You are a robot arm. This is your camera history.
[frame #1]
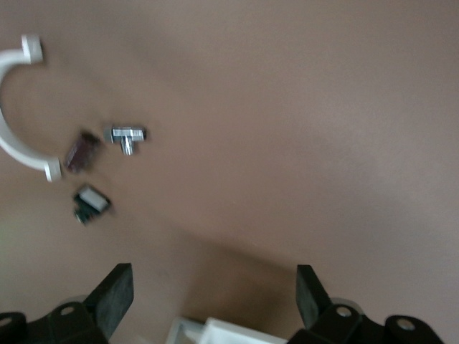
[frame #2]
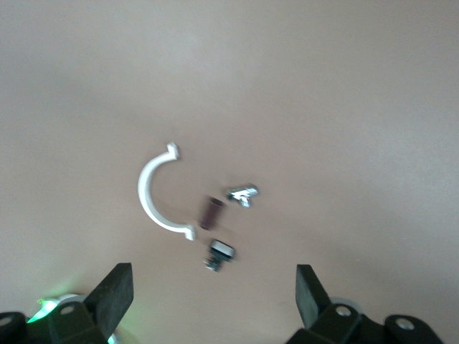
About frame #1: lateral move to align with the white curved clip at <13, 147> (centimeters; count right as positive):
-32.2
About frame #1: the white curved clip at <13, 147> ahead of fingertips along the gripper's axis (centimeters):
26.1
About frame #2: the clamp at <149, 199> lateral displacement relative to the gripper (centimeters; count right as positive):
-16.4
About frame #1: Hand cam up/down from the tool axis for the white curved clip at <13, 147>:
up
